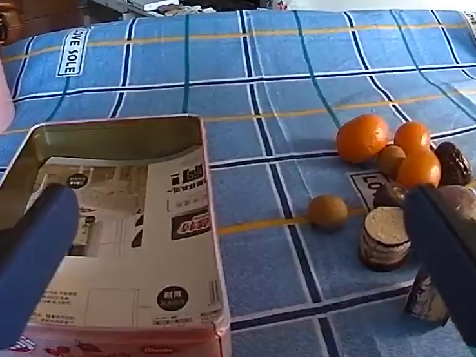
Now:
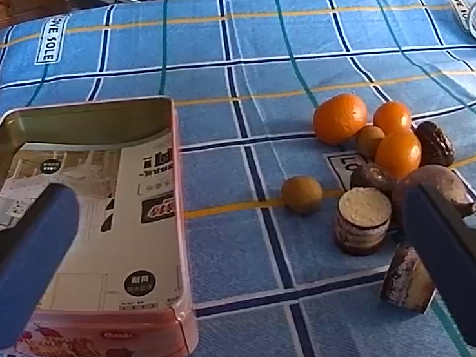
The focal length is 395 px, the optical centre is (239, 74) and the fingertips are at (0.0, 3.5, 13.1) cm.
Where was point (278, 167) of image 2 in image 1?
[304, 185]
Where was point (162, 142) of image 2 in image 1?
[189, 159]
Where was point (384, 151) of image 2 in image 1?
[405, 170]
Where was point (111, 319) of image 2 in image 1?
[150, 334]
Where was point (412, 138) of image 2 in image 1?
[432, 158]
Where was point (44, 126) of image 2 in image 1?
[70, 140]
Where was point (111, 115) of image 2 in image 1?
[138, 131]
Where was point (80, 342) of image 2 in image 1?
[118, 356]
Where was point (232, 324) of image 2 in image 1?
[263, 337]
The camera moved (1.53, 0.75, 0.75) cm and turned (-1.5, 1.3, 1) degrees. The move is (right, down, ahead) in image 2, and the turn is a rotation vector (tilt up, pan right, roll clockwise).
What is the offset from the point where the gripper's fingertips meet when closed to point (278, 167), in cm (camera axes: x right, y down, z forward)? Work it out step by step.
Match in image 1: (304, 185)
Lens distortion: too large to triangulate
Estimated depth ≈ 29.9 cm
Right of the camera ≈ 3.0 cm
Down from the camera ≈ 7.2 cm
Offset = (right, down, depth) - fingertips = (3.0, 7.2, 29.9) - (0.0, 3.5, 13.1) = (3.0, 3.7, 16.8) cm
Would closing now pinch that exact spot? no
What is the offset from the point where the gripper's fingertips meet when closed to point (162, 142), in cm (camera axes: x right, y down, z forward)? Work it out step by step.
Match in image 1: (189, 159)
Lens distortion: small
Corrected for the turn = (189, 159) rotated by (1.5, -1.3, -1) degrees = (182, 149)
Disparity in x = 182 - 162 = 20 px
Pixels from centre = 182 - 239 = -57 px
Depth = (focal length × move right - pixels from centre × move ahead) / disparity = (395 × 1.53 - (-57) × 0.75) / 20 = (604.35 - (-42.75)) / 20 = 647.1 / 20 = 32.4 cm
Right of the camera ≈ -6.5 cm
Down from the camera ≈ 5.7 cm
Offset = (right, down, depth) - fingertips = (-6.5, 5.7, 32.4) - (0.0, 3.5, 13.1) = (-6.5, 2.2, 19.3) cm
Would closing now pinch that exact spot? no
